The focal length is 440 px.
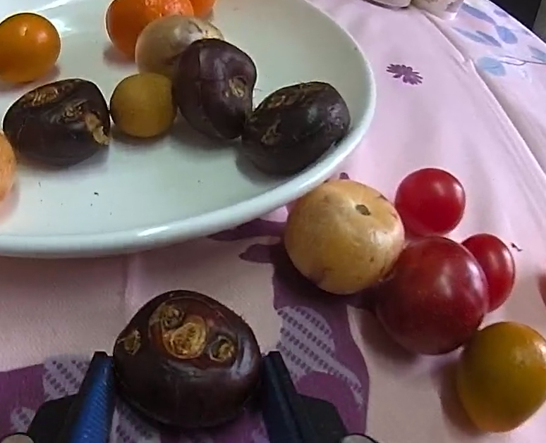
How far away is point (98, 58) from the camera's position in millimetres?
214

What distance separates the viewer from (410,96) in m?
0.26

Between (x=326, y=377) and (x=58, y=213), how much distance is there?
0.11 metres

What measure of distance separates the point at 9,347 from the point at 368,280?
0.12 m

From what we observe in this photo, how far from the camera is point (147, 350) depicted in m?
0.11

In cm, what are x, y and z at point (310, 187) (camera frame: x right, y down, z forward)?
(1.2, -1.0, 13.4)

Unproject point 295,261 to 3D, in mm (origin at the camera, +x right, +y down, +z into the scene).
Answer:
(8, 13, 143)

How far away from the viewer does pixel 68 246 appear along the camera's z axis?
103mm

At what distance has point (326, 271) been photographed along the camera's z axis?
134 mm

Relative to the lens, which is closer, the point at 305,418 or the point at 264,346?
the point at 305,418

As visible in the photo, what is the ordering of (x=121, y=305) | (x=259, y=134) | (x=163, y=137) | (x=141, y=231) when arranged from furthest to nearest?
1. (x=163, y=137)
2. (x=259, y=134)
3. (x=121, y=305)
4. (x=141, y=231)

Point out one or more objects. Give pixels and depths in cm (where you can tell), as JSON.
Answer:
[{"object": "dark water chestnut", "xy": [187, 368]}, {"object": "white oval plate", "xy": [263, 5], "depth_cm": 25.3}]

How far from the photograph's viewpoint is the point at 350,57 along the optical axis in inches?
8.12

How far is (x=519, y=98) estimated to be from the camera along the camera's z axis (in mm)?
299

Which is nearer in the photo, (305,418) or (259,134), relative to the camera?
(305,418)

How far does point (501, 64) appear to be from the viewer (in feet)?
1.10

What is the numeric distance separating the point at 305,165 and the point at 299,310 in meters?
0.05

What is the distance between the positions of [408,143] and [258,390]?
0.16m
